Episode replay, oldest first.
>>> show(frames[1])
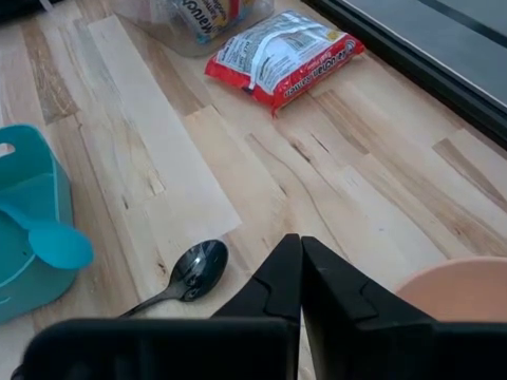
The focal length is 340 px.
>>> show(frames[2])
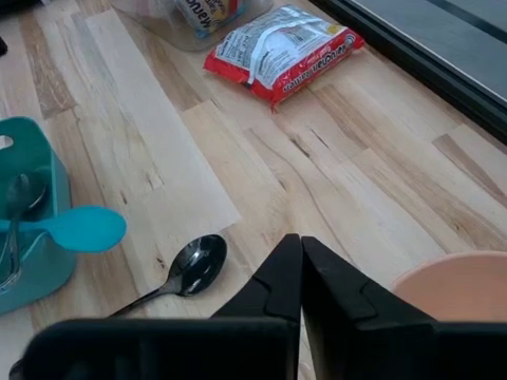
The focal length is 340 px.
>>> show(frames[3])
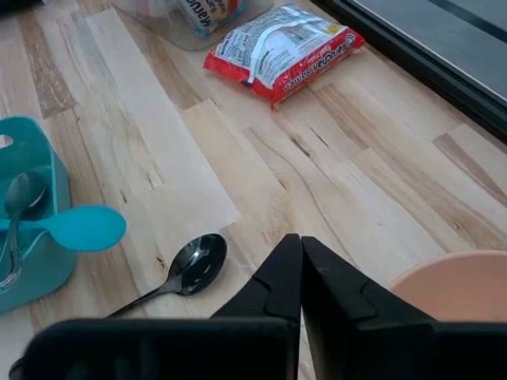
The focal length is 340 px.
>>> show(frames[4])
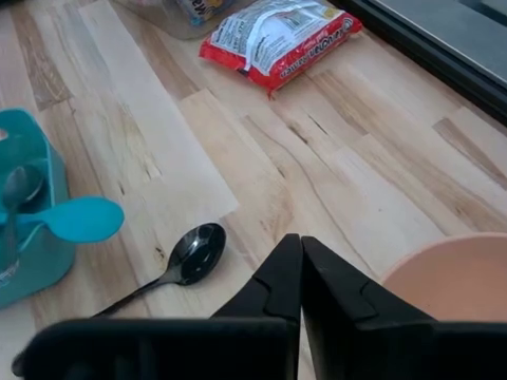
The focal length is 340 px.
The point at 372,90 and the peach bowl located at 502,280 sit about 21 centimeters from each other.
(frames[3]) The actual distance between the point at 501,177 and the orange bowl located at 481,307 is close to 14 centimeters.
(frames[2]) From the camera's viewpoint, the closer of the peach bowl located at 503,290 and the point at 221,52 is the peach bowl located at 503,290.
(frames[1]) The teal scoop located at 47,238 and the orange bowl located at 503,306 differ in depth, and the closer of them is the orange bowl.
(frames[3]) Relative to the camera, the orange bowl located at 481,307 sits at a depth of 18 centimeters.
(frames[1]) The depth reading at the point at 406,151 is 30 centimeters.
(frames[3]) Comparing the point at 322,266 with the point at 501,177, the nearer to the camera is the point at 322,266.
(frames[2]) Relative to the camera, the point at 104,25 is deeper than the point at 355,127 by 17 centimeters.
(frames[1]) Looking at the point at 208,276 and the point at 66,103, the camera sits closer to the point at 208,276.
